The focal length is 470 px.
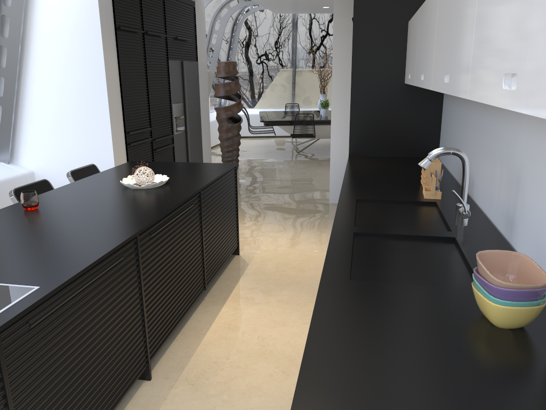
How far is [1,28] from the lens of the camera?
15.4 ft

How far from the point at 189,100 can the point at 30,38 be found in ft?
7.69

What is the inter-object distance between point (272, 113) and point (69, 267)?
915 cm

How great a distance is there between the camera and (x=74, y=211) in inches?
108

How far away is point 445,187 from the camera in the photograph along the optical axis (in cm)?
322

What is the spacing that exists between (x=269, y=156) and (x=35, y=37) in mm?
5462

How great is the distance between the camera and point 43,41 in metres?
4.71

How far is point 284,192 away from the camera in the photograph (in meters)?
6.66

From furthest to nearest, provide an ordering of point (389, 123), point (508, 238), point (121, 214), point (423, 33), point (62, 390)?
point (389, 123) > point (423, 33) > point (121, 214) > point (508, 238) > point (62, 390)

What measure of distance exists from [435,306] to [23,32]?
15.9 ft

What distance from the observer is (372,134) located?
4.40 meters

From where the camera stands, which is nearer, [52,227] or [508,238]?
[508,238]

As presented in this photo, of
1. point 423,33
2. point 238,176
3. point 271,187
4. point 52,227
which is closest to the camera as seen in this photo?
point 52,227

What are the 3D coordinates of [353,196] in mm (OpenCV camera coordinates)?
(514, -56, 3011)

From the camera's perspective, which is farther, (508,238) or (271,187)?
(271,187)

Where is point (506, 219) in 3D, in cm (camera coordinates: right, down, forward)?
(110, 7, 224)

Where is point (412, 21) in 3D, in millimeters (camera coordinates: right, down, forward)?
(1088, -1428, 3675)

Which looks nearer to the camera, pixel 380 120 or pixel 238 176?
pixel 380 120

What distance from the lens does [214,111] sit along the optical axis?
11.8 metres

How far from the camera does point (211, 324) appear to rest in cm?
317

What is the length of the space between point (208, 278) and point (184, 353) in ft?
2.53

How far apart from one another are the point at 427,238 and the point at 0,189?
13.8 feet

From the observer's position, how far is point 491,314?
141cm
